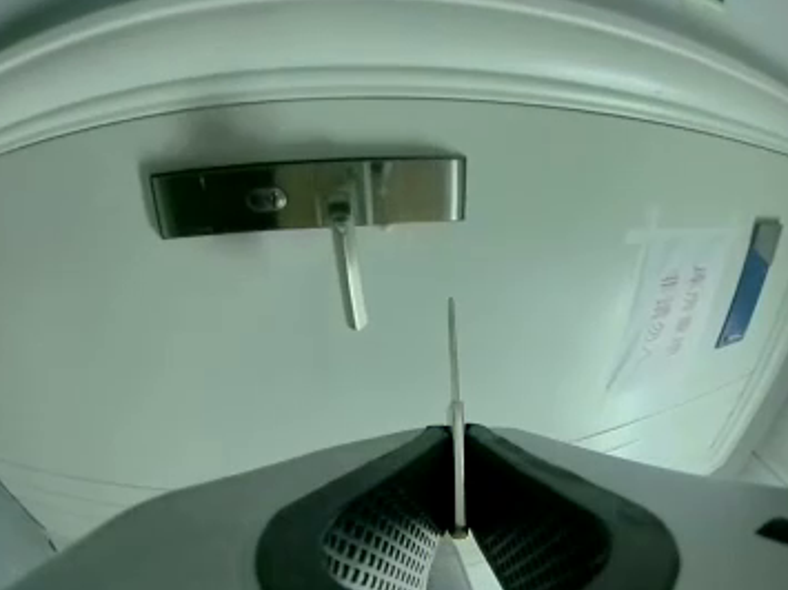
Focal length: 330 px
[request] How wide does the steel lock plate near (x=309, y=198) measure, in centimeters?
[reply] 6.8 centimeters
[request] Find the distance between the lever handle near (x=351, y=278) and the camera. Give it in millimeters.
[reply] 297 millimeters
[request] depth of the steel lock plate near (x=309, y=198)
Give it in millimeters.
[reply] 313 millimeters
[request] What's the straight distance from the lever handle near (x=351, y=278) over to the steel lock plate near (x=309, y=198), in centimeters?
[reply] 9.3 centimeters
